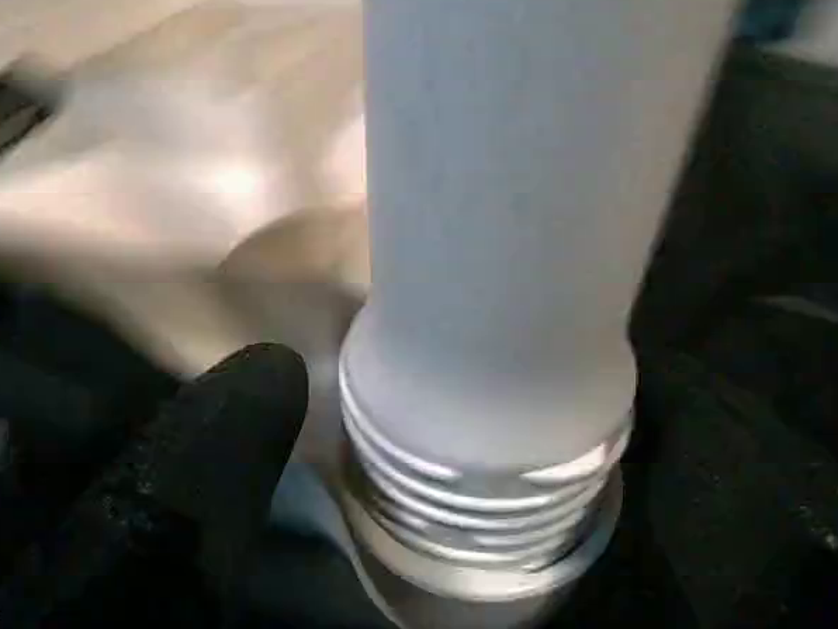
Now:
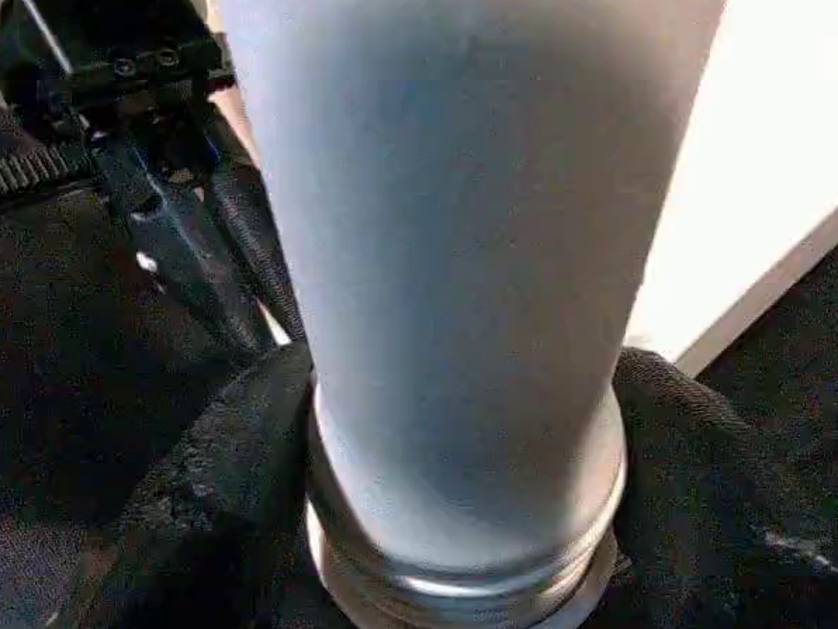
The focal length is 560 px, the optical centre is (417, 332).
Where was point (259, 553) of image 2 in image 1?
on the gripper
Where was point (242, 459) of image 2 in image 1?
on the gripper
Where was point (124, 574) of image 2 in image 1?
on the gripper
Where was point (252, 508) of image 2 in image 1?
on the gripper
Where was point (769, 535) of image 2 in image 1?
on the gripper
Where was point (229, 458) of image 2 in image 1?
on the gripper
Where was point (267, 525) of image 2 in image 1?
on the gripper
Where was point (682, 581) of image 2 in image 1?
on the gripper
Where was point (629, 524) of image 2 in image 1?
on the gripper
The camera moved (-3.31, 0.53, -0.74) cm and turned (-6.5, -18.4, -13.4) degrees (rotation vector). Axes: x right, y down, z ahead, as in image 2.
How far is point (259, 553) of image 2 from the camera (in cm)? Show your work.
In image 1: it moves with the camera, so can't triangulate
Estimated depth ~ 6.9 cm
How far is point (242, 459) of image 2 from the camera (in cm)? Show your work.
In image 1: it moves with the camera, so can't triangulate
Estimated depth ~ 7.2 cm
